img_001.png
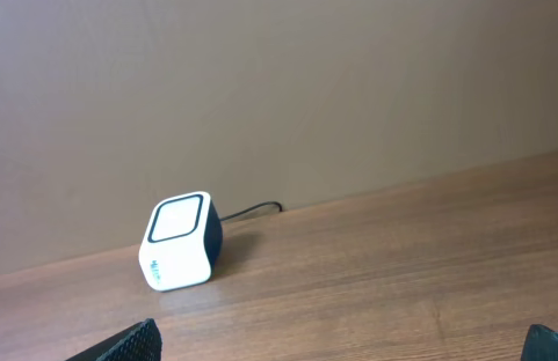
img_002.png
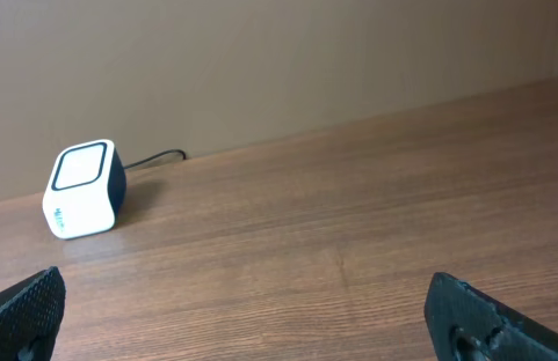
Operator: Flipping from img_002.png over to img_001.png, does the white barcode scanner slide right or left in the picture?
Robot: right
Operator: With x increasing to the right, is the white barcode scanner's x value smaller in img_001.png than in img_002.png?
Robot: no
